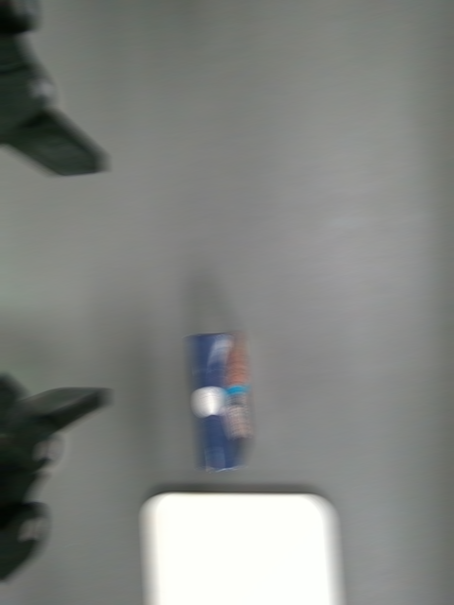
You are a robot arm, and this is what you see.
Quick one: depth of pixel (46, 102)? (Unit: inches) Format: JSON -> {"answer_in": 4.2}
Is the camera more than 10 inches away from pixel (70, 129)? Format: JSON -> {"answer": false}
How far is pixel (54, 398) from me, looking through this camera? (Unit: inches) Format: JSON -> {"answer_in": 5.1}
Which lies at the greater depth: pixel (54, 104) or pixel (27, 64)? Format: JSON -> {"answer": "pixel (54, 104)"}
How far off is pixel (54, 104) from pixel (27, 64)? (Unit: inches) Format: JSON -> {"answer_in": 17.1}
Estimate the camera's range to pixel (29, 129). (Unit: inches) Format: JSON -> {"answer_in": 4.4}
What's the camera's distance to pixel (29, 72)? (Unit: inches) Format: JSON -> {"answer_in": 4.0}
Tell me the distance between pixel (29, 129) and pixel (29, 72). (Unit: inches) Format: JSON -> {"answer_in": 0.7}
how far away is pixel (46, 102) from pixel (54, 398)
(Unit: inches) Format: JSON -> {"answer_in": 3.8}
